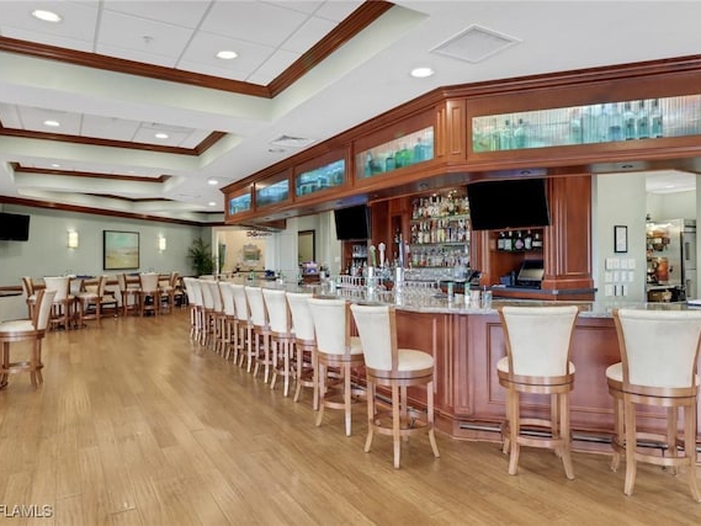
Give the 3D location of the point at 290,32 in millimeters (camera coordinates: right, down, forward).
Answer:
(-462, -1770, 3728)

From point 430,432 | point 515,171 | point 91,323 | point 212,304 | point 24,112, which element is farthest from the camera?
point 91,323

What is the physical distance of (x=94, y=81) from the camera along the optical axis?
425 cm

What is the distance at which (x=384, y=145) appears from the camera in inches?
188

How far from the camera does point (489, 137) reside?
12.7ft

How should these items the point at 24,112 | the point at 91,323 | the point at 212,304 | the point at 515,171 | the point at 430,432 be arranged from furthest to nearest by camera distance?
the point at 91,323 → the point at 212,304 → the point at 24,112 → the point at 515,171 → the point at 430,432

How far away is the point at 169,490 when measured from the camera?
2.87 metres

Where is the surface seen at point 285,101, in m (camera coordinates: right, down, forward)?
(-0.63, -1.56, 4.69)

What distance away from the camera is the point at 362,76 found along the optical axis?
3720mm

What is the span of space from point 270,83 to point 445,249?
4011mm

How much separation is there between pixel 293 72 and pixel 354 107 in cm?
63

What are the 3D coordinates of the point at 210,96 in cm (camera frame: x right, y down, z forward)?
(-136, -162, 473)

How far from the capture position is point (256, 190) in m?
7.89

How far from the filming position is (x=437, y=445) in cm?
352

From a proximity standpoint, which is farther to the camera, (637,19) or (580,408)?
(580,408)

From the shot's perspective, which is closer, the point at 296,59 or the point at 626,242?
the point at 296,59

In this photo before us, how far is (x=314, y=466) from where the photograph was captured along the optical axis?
3190 mm

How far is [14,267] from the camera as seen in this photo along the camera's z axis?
11513mm

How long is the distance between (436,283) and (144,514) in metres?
3.83

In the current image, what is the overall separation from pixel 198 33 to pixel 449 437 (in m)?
3.64

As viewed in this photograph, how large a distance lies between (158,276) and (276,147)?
7.43m

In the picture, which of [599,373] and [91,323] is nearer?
[599,373]

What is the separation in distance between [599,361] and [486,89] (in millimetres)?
2249
